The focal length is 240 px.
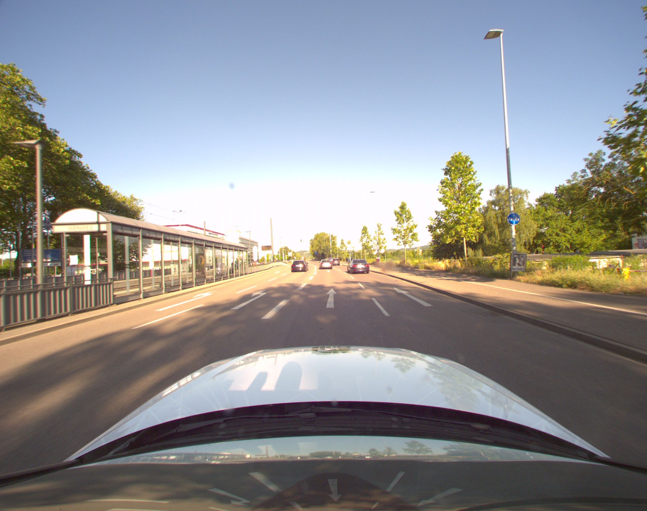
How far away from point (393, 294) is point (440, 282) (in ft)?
13.4

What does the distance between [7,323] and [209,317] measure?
13.2ft

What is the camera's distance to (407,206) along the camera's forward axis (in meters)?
30.8

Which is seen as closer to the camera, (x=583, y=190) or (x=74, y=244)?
(x=583, y=190)

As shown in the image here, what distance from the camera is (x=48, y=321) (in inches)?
242

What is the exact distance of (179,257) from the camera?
40.2ft

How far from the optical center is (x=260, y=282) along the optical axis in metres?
17.1

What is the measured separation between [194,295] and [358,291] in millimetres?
7683

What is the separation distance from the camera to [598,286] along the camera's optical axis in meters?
7.50

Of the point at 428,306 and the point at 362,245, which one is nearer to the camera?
the point at 428,306

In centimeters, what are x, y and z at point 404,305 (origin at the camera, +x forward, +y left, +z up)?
(761, -241, -160)

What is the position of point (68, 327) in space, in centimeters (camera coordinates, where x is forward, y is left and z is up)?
(596, 639, -178)

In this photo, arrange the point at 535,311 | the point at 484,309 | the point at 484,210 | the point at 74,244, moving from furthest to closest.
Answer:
the point at 484,210 > the point at 74,244 > the point at 484,309 > the point at 535,311

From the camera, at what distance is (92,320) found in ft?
21.6

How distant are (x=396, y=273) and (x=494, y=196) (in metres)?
43.6

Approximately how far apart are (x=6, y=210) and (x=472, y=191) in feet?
120

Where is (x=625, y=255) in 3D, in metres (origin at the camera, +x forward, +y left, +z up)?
(27.62, -33.97, -0.20)

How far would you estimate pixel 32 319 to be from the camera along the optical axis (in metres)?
5.80

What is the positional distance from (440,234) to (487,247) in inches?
1517

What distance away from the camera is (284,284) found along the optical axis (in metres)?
15.1

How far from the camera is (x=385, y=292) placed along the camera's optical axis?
10.5 m

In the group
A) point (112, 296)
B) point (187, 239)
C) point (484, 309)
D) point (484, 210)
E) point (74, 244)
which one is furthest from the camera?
point (484, 210)
